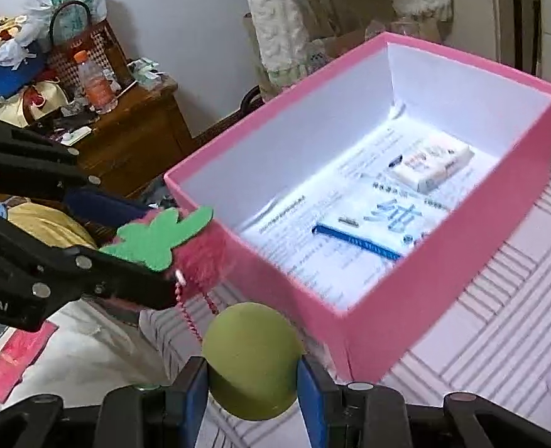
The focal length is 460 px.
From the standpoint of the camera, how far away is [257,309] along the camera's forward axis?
145 mm

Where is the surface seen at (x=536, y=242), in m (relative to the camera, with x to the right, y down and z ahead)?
(0.228, 0.012, 0.364)

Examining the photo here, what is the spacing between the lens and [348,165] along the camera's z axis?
487 millimetres

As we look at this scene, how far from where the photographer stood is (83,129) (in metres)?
1.077

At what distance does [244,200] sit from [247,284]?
0.340 ft

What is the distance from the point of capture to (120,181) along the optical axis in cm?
118.1

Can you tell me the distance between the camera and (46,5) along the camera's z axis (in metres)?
1.060

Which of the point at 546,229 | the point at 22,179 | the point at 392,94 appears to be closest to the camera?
the point at 22,179

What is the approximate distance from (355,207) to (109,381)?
0.497 meters

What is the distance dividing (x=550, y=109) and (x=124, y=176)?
1053 millimetres

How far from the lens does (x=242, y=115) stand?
5.697ft

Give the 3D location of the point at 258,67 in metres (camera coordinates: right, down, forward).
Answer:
(-0.054, -0.540, 1.555)

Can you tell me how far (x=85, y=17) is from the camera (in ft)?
3.792

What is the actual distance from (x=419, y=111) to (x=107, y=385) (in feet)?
1.945

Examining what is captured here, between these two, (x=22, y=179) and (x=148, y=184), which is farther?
(x=148, y=184)

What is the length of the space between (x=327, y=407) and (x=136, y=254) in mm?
126

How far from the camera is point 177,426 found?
0.304 feet

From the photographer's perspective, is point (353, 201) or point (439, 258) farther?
point (353, 201)

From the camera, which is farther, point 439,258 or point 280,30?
point 280,30

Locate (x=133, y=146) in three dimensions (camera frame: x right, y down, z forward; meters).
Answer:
(-0.361, -0.202, 1.156)

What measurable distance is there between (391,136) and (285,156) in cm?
13.5

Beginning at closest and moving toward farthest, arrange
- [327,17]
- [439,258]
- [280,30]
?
[439,258] < [280,30] < [327,17]

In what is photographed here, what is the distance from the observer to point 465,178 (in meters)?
0.434
